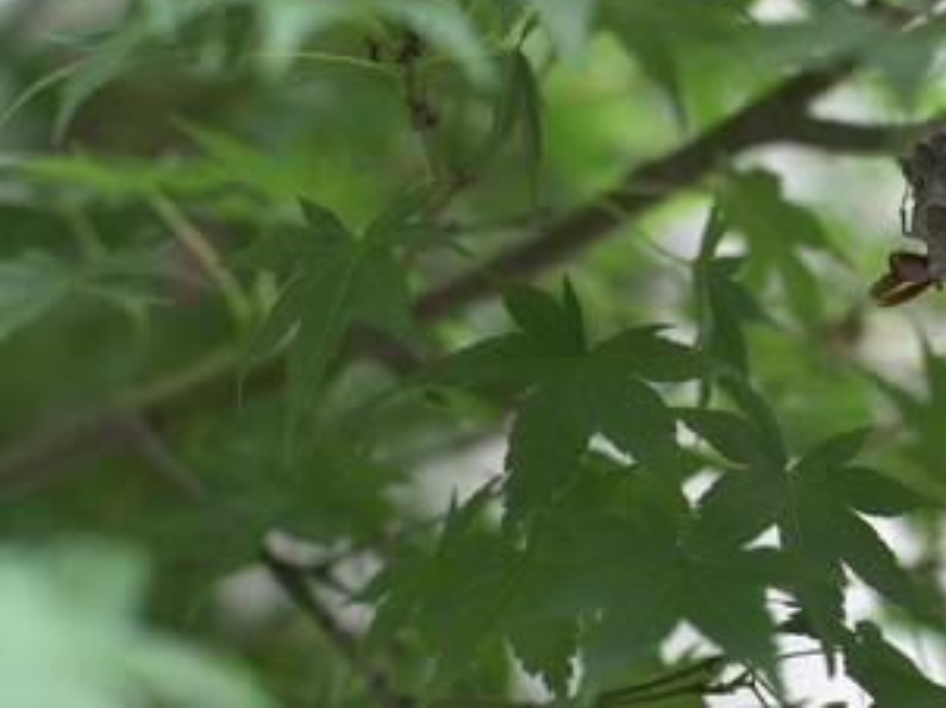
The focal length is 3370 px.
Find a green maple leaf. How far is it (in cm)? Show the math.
Position in the image: (571, 393)
Opposite edges: (427, 368), (671, 415)
Apparent size = sqrt((671 - 427)^2 + (415 - 368)^2) = 248 px
Actual size ≈ 5.2 cm
Depth = focal length * actual size / apparent size = 3370 * 5.2 / 248 = 70.7 cm
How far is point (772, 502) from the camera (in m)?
0.690
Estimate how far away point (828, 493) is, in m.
0.699
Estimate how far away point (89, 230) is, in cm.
87.6
